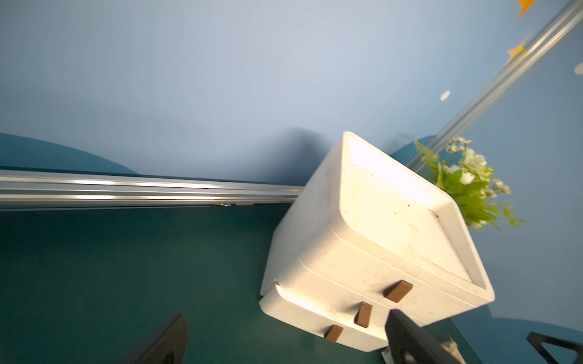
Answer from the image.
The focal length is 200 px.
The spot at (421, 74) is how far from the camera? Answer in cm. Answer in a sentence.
The range from the camera to the spot at (421, 74) is 47.7 centimetres.
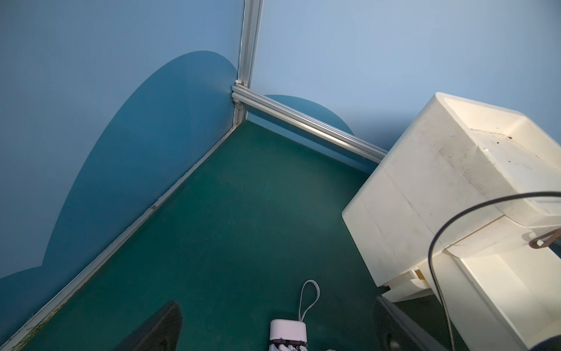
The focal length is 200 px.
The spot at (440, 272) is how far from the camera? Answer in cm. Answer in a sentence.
The range from the camera to the spot at (440, 272) is 27.9 centimetres.
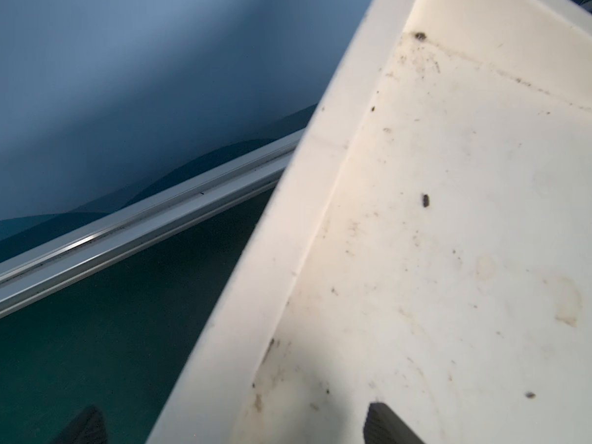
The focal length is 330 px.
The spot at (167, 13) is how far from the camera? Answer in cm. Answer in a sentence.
The range from the camera to the spot at (167, 13) is 19.7 centimetres.
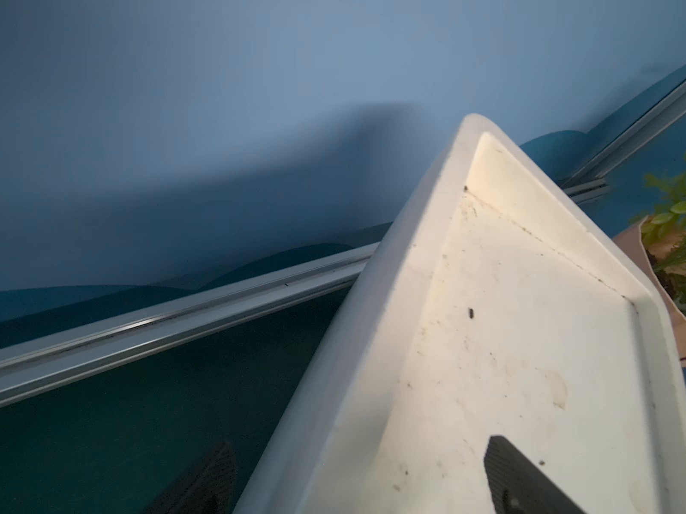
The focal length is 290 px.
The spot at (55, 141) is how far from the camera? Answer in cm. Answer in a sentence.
The range from the camera to the spot at (55, 141) is 16.2 centimetres.
